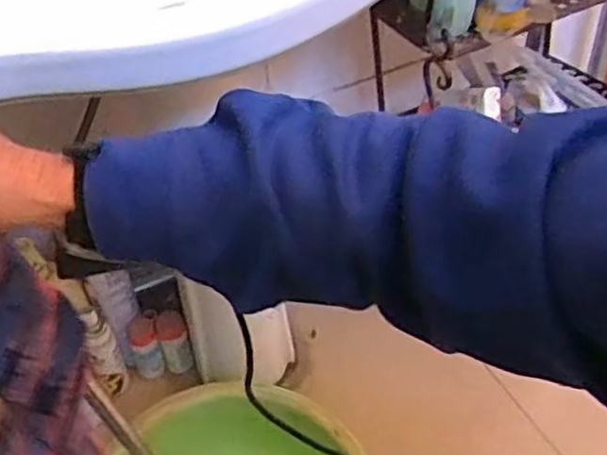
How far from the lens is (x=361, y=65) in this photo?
1.146 meters

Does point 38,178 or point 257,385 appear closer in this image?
point 38,178

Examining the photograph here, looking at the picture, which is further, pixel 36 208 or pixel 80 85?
pixel 80 85

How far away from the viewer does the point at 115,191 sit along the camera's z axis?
1.236 feet

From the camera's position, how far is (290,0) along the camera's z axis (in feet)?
1.869

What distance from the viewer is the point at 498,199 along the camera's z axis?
1.013ft

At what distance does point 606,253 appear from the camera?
282mm

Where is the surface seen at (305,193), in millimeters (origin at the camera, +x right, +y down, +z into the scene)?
(1, -18, 372)

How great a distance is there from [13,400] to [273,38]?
0.322 m

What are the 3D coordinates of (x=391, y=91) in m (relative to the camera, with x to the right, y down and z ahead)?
(0.150, -0.235, 1.210)

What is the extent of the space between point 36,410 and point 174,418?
43.8 centimetres

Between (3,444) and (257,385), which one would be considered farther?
(257,385)

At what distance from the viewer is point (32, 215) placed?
37.3 centimetres

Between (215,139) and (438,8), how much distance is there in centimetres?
56.9

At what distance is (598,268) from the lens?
29.0 cm

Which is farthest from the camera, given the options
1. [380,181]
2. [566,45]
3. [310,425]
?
[566,45]

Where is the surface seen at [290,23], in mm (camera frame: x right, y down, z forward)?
(-10, -151, 512)

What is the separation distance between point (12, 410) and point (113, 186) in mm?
223

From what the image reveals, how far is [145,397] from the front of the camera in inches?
43.22

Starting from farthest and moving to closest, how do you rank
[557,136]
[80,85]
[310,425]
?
[310,425]
[80,85]
[557,136]

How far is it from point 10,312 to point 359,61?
813 millimetres

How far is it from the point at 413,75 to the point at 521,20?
30.0 cm

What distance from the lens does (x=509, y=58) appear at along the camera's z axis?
1155 millimetres
